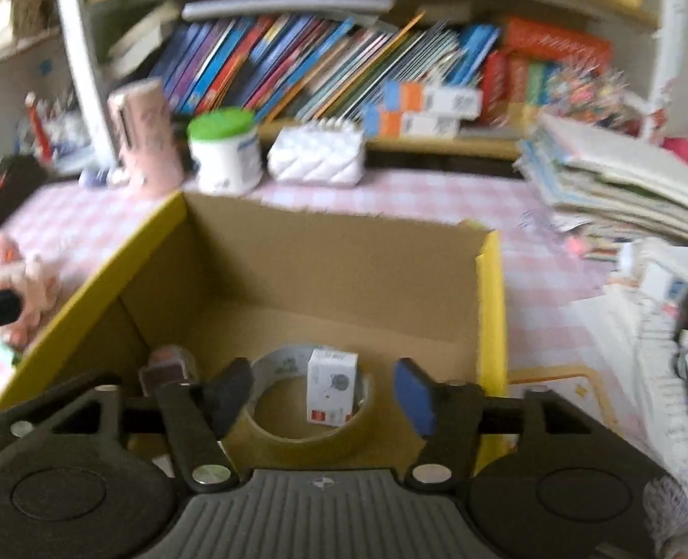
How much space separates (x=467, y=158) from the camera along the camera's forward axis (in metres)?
0.553

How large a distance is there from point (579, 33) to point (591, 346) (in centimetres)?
54.6

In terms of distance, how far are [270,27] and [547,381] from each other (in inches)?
23.47

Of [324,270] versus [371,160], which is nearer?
[324,270]

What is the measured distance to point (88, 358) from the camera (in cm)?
19.9

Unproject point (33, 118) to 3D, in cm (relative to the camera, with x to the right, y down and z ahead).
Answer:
(-56.1, -29.6, 46.1)

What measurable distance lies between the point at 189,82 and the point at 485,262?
567mm

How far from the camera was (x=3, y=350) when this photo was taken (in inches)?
11.12

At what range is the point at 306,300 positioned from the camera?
1.048ft

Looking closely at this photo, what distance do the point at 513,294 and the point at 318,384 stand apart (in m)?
0.229

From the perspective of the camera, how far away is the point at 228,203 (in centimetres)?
26.9

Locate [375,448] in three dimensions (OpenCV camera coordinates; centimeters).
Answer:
(2.4, 11.9, 24.6)

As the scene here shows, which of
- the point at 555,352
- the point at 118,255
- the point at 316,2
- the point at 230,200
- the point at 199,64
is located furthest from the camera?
the point at 199,64

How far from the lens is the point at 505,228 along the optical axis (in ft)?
1.455

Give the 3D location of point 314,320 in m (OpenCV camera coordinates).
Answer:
(-0.026, 0.036, 0.332)

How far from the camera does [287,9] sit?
0.458 metres

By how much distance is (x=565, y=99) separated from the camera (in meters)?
0.479

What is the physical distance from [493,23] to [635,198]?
38.3 cm

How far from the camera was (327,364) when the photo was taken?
23.7 cm

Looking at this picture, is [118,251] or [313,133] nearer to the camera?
[118,251]

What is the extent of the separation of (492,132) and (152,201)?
54.7 cm

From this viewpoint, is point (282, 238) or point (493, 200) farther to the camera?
point (493, 200)

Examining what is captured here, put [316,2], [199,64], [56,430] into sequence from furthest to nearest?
[199,64]
[316,2]
[56,430]
